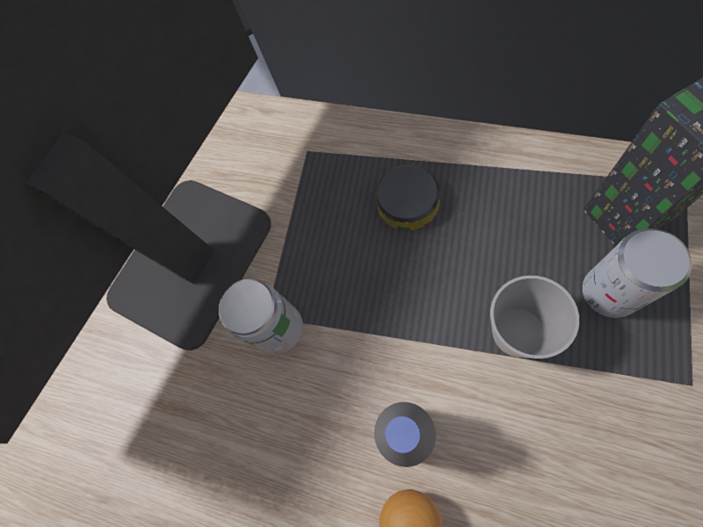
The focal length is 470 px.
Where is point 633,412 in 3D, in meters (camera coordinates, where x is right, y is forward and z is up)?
(0.314, 0.525, -0.166)

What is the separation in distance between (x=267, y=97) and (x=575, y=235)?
50.0cm

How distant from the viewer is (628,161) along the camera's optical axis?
482 millimetres

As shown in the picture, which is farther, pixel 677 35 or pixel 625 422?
pixel 677 35

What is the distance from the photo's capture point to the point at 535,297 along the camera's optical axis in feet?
1.76

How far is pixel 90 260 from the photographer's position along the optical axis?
50.0cm

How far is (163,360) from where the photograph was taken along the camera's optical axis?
2.060 feet

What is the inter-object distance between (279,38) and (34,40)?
78.3 cm

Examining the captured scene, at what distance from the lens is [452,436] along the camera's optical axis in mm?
544

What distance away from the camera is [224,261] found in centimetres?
65.2

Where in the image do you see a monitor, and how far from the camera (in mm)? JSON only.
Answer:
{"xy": [148, 129], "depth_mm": 502}

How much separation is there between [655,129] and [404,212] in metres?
0.28

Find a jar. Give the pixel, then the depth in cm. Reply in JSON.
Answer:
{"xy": [260, 316], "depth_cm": 49.8}

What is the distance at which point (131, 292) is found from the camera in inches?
25.90

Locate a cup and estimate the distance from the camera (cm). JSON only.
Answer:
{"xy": [533, 318], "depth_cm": 56.9}

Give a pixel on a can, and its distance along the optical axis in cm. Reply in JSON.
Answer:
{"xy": [637, 272], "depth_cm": 45.4}

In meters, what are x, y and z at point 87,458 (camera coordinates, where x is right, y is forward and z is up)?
(-0.337, 0.600, -0.249)

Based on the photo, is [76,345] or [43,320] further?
[76,345]

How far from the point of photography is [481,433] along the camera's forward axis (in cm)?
54.1

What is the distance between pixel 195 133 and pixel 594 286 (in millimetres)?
501

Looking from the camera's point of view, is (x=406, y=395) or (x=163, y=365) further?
(x=163, y=365)
